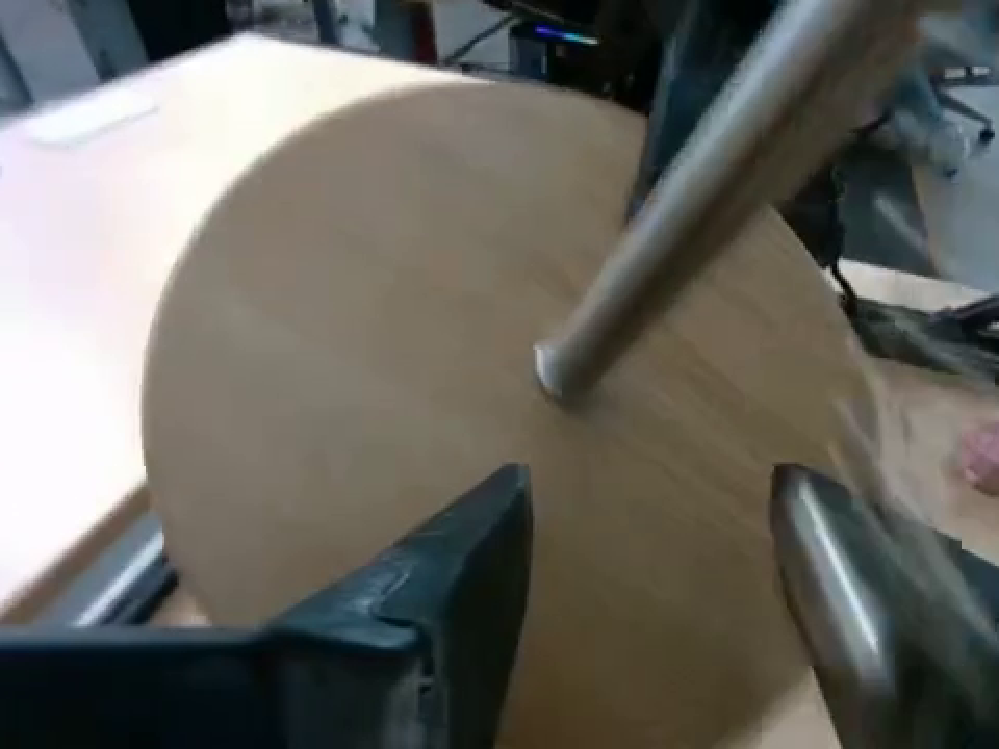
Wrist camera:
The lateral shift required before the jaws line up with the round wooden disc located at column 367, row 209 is 6.2cm left.
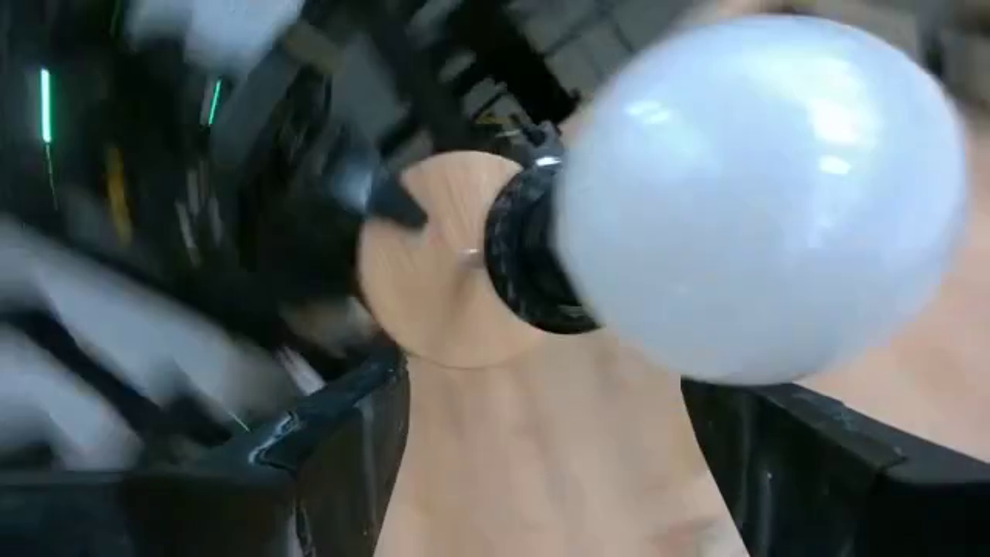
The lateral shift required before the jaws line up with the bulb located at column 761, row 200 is 2.4cm right.
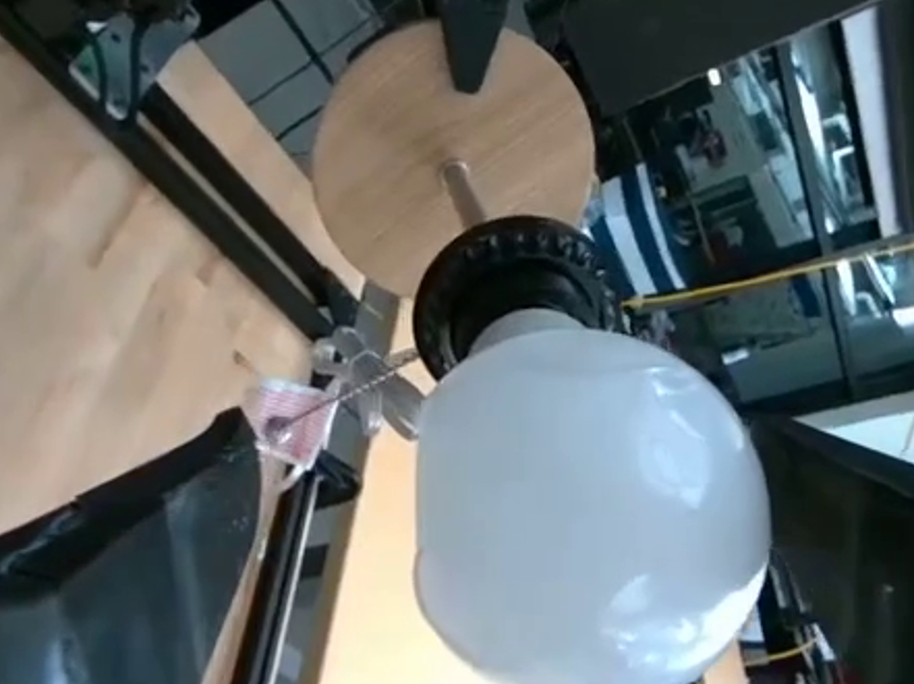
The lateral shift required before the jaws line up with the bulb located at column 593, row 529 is 1.2cm right.
